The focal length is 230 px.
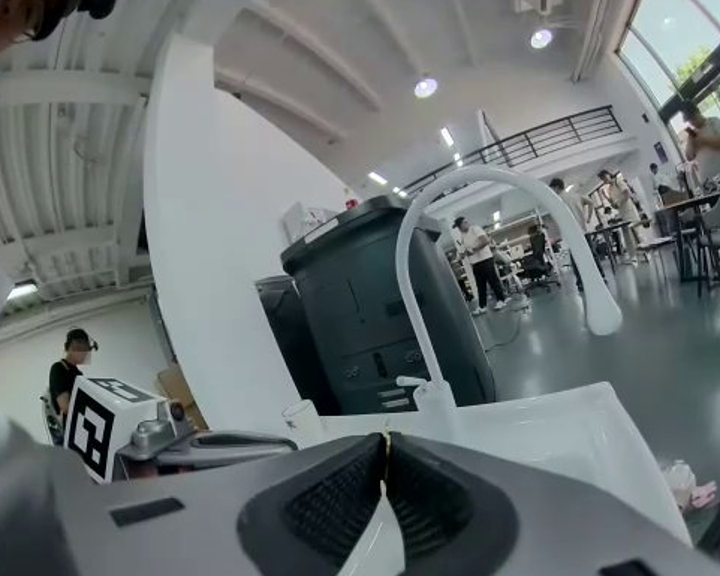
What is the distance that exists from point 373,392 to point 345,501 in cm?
69.2

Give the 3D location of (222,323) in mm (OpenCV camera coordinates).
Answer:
(-363, 85, 552)

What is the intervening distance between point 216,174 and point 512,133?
6.34m

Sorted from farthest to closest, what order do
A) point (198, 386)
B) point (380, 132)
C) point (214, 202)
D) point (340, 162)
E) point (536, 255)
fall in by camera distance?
point (340, 162) > point (380, 132) > point (536, 255) > point (214, 202) > point (198, 386)

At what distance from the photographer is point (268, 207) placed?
6.669 ft

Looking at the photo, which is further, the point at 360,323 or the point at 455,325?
the point at 360,323

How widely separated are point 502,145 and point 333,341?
623.0 cm

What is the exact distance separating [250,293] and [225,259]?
0.12 metres

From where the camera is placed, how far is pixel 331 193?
2880mm

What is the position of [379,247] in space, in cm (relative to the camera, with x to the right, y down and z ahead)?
(5.6, -12.1, 67.1)

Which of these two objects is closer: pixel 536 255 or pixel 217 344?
pixel 217 344

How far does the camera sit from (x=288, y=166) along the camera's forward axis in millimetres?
2469

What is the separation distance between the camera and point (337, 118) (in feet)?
16.02

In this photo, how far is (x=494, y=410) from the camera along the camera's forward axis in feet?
0.96

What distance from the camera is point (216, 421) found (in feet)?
1.59

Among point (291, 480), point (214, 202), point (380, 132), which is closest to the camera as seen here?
point (291, 480)

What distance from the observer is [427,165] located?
18.080 feet

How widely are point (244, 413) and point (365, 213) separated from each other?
2.040ft

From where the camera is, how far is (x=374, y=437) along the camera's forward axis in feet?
0.30

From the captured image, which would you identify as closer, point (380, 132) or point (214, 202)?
point (214, 202)

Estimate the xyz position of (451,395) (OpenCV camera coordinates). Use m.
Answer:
(0.126, 0.150, 0.276)

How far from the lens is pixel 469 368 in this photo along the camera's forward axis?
598mm

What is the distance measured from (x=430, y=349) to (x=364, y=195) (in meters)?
6.37
